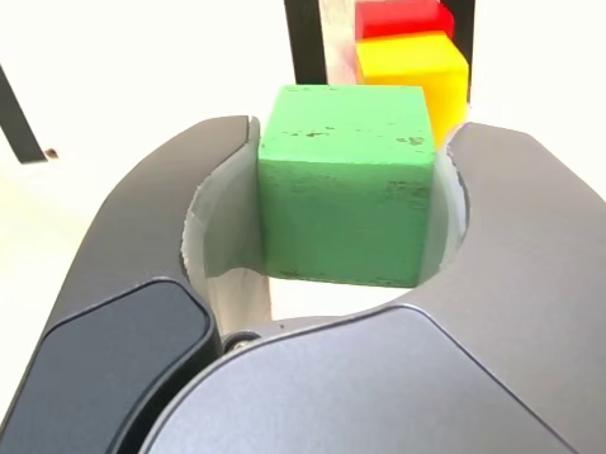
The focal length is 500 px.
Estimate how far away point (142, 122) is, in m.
0.296
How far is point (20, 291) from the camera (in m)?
0.387
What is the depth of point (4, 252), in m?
0.366
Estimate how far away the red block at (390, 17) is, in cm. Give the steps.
Physical span ≈ 4.3 cm
Endpoints: (355, 19), (452, 16)
Span in the image = sqrt((452 - 355)^2 + (19 - 16)^2) = 97 px
Depth = focal length * physical span / span in the image = 500 * 4.3 / 97 = 22.2 cm
